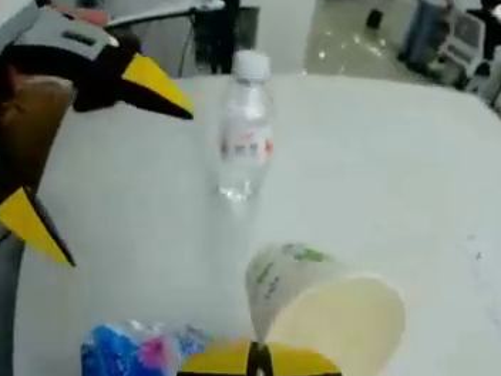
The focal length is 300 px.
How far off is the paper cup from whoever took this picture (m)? approximately 0.114 meters
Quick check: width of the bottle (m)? approximately 0.054 meters
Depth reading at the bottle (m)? approximately 0.282 meters
